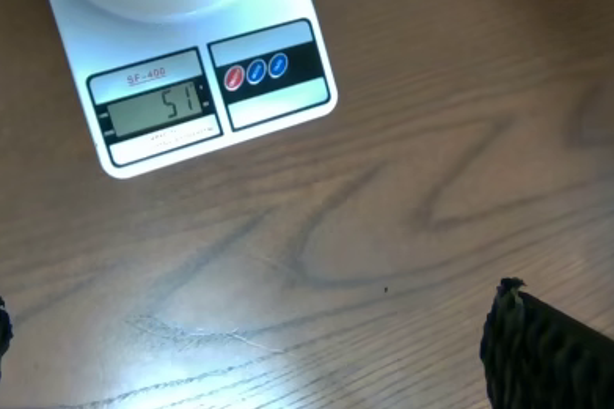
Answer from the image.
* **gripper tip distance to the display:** 0.220 metres
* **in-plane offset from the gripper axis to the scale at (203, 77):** 0.028 metres left, 0.030 metres down
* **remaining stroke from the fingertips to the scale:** 0.221 metres
